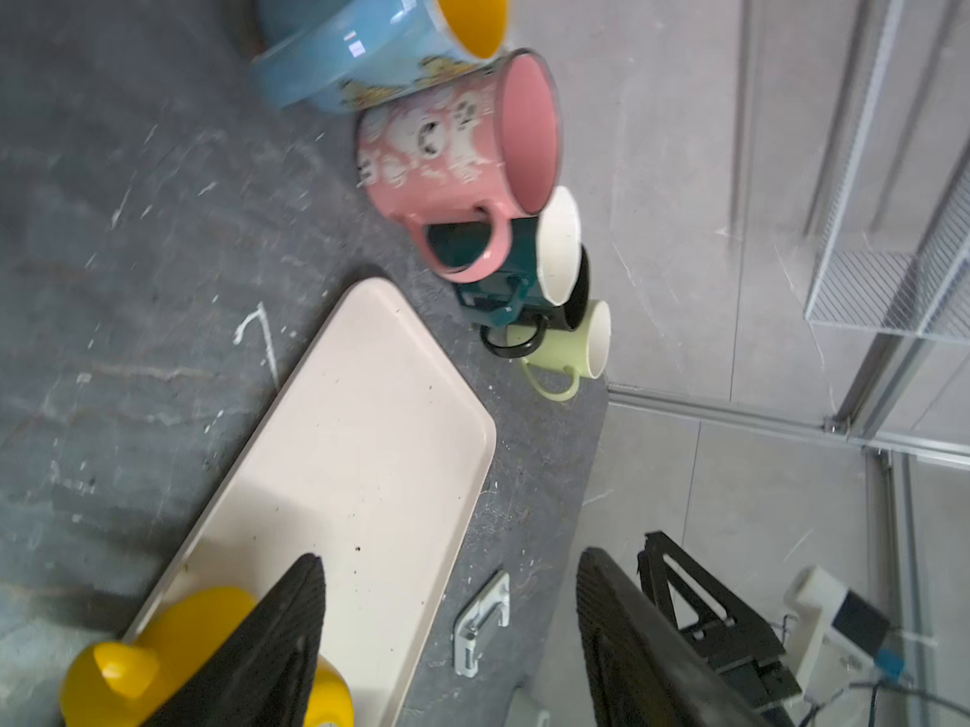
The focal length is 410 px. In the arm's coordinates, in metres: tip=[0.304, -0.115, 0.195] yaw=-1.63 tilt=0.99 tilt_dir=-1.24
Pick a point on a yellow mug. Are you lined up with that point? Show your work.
Yellow mug: at (173, 649)
Spot straight below the gripper: (137, 424)
Error right in the image ≈ -0.004 m
Error up in the image ≈ -0.094 m
Image right, in the arm's axes = (cos(yaw), sin(yaw)) = (cos(-1.63), sin(-1.63)) = (-0.059, -0.998)
Image up, in the arm's axes = (-sin(yaw), cos(yaw)) = (0.998, -0.059)
Move = error right · image right + error up · image up = -0.004 · (-0.059, -0.998) + (-0.094) · (0.998, -0.059) = (-0.094, 0.010) m
Goal = tip + move = (0.304, -0.115) + (-0.094, 0.010) = (0.210, -0.105) m
Length of the move = √((-0.094)² + 0.010²) = 0.095 m
Lined up (within 0.02 m)? 0.095 ≥ 0.02, so no
